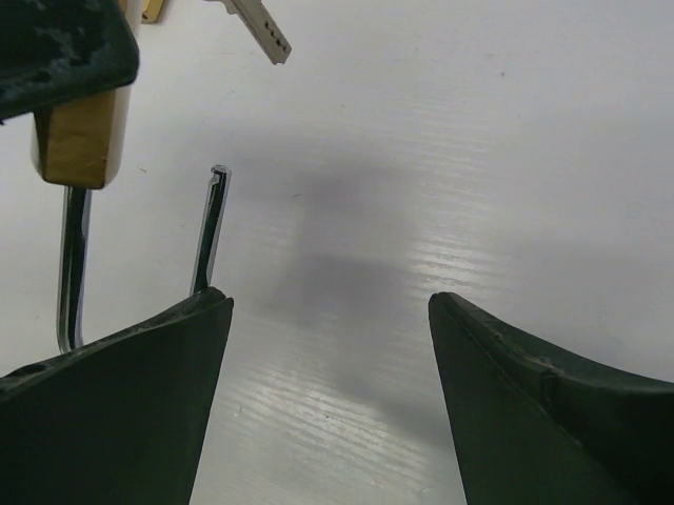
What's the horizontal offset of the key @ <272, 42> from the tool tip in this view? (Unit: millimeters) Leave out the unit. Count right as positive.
-13
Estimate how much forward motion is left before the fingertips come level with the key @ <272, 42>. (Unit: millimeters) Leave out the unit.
18
